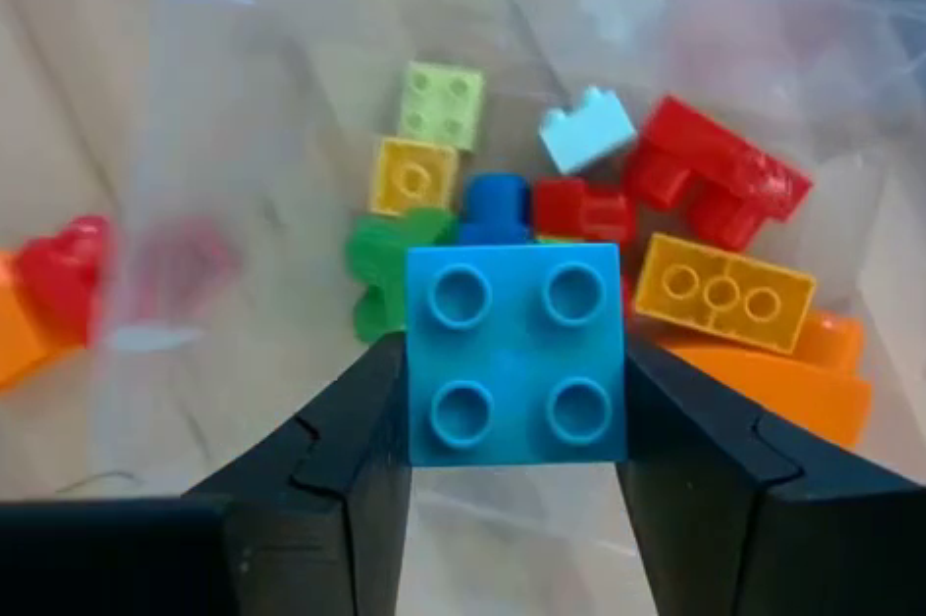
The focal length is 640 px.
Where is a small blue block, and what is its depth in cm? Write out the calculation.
Position in the image: (513, 305)
Edges: (512, 245), (518, 463)
Apparent size = sqrt((518 - 512)^2 + (463 - 245)^2) = 218 px
Physical size: about 3.1 cm
Depth = focal length * physical size / apparent size = 640 * 3.1 / 218 = 9.1 cm
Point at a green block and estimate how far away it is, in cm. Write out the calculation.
Position in the image: (444, 89)
Edges: (403, 98), (478, 112)
Apparent size = sqrt((478 - 403)^2 + (112 - 98)^2) = 76 px
Physical size: about 3.2 cm
Depth = focal length * physical size / apparent size = 640 * 3.2 / 76 = 26.9 cm
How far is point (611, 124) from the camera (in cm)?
24.3
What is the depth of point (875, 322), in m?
0.268
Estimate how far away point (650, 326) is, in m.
0.261
